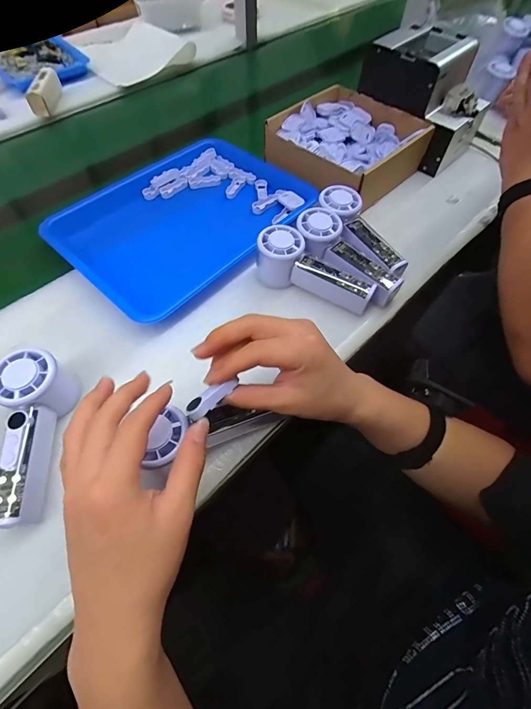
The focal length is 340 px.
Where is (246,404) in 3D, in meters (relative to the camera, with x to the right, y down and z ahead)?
(-0.016, 0.042, 0.281)

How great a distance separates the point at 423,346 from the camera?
22.71 inches

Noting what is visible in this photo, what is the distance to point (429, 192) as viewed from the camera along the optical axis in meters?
0.58

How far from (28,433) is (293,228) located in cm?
35.6

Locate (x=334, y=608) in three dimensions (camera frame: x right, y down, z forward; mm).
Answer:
(82, 302, 402)

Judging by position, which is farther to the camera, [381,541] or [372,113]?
[372,113]

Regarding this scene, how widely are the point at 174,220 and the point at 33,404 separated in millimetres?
333

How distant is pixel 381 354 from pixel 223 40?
2.890ft

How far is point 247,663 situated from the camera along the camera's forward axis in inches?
14.40

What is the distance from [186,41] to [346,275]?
0.79 metres

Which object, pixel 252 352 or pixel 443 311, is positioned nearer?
pixel 252 352

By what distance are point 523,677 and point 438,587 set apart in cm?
25.9

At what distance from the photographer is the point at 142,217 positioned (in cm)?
51.6

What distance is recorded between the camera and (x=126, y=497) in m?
0.20

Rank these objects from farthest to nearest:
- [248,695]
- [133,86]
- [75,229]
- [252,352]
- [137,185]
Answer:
[133,86] > [137,185] > [75,229] > [248,695] > [252,352]

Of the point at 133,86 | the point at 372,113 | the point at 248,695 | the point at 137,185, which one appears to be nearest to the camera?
the point at 248,695

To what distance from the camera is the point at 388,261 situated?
1.405ft

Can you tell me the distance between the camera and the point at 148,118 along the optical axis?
0.86 m

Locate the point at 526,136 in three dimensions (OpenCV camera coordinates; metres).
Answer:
(0.308, -0.258, 0.400)

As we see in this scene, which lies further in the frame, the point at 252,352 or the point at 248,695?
the point at 248,695

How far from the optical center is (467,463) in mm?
349

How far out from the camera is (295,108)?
1.806 ft

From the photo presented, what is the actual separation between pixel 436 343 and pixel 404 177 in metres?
0.30
